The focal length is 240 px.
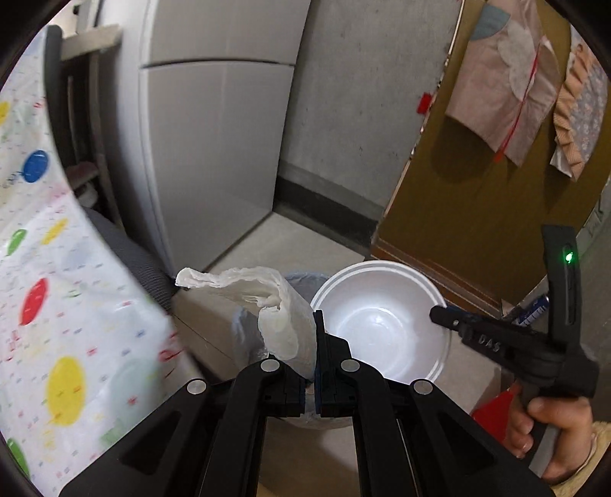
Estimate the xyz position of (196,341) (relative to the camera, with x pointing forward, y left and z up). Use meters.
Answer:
(0.553, 0.297, -0.219)

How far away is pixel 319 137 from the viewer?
0.759 meters

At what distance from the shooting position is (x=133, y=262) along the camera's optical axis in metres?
0.138

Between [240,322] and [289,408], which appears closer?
[289,408]

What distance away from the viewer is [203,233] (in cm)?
60.3

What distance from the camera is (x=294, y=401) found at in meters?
0.067

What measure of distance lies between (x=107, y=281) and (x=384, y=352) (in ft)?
0.872

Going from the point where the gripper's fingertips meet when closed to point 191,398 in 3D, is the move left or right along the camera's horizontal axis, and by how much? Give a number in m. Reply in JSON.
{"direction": "left", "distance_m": 0.037}

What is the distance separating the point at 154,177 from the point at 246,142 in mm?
288

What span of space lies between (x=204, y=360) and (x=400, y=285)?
519mm

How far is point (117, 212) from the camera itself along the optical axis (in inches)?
17.51

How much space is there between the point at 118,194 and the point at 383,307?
2.185 feet

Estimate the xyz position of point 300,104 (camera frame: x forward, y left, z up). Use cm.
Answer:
(70.3, 2.3, 54.6)

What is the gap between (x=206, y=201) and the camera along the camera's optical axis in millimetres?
552

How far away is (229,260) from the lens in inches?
29.74

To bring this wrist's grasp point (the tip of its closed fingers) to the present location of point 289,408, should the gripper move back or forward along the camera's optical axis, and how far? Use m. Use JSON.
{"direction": "back", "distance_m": 0.063}

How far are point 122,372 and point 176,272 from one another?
1.785ft

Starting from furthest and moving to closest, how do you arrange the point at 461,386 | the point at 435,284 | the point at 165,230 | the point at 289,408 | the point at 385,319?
1. the point at 435,284
2. the point at 461,386
3. the point at 165,230
4. the point at 385,319
5. the point at 289,408

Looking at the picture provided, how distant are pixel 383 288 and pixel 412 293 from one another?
0.032 m

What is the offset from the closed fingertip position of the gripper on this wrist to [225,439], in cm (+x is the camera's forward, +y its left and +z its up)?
(-8.6, 2.1, -1.1)

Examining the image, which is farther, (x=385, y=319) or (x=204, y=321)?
(x=204, y=321)

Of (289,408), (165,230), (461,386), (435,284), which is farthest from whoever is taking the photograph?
(435,284)

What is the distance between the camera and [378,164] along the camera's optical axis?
73.0 cm

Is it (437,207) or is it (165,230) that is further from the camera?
(437,207)

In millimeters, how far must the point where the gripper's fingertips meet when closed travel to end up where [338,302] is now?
121

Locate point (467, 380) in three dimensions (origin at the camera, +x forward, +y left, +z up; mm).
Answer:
(596, -560, -421)

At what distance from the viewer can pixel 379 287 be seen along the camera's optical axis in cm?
24.4
